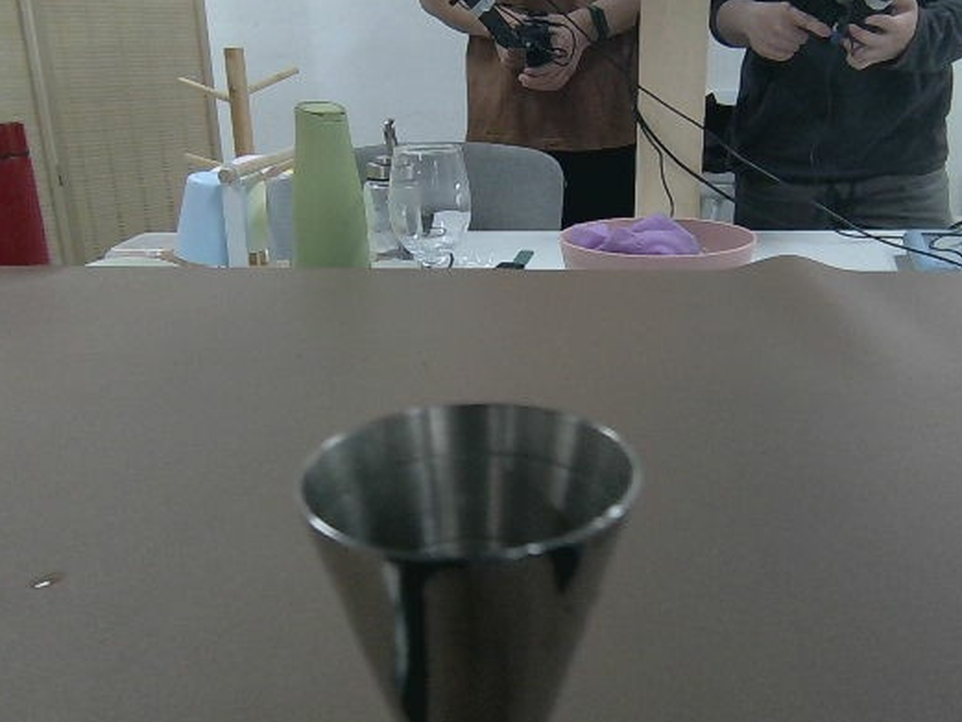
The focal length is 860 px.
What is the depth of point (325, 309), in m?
0.611
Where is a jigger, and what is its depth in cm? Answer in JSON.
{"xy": [466, 521], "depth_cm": 14.4}
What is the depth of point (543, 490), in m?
0.138
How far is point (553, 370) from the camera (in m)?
0.488
